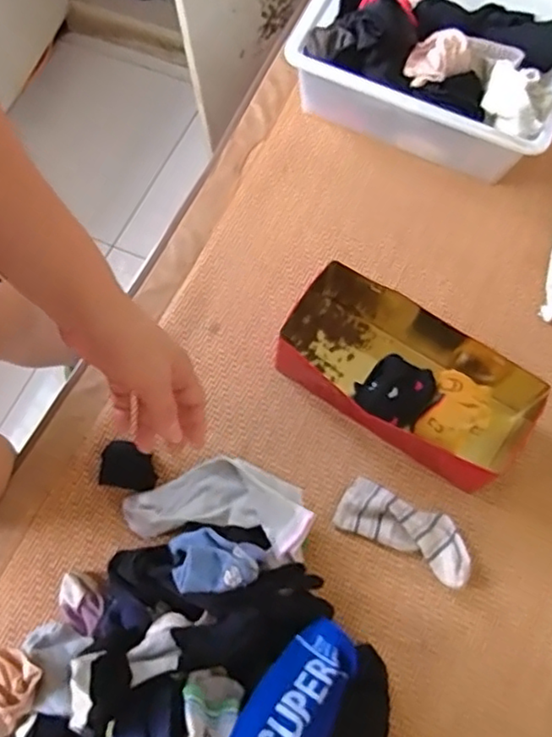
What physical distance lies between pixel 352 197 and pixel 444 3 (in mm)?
297

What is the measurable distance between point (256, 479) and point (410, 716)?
28.8 centimetres

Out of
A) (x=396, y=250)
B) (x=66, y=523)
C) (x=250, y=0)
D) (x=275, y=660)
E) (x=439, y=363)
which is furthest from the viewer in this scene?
(x=250, y=0)

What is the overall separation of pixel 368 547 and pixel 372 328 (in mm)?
272

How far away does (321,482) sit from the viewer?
734mm

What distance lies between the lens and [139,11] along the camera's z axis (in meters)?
1.502

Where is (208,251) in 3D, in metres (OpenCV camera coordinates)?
(-0.091, -0.157, 0.840)

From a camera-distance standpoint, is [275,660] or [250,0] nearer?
[275,660]

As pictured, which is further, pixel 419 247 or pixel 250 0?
pixel 250 0

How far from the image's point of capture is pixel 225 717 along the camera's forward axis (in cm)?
57.3

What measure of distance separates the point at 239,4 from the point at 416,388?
77.3 centimetres

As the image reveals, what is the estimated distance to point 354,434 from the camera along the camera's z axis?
75.8 centimetres

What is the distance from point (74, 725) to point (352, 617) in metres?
0.303

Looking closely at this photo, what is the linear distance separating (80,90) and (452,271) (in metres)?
1.232

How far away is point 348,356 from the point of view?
794 millimetres

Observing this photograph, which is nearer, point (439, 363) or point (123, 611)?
point (123, 611)

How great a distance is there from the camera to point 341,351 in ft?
2.611

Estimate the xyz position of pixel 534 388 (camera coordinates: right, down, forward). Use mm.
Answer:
(284, 22, 703)

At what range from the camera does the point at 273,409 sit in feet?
2.530

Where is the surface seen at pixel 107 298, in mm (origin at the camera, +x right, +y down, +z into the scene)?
(-113, -47, 416)

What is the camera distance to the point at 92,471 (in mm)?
721

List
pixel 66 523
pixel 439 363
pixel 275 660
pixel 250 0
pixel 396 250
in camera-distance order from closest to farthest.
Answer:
pixel 275 660 → pixel 66 523 → pixel 439 363 → pixel 396 250 → pixel 250 0

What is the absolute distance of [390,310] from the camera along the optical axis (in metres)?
0.802
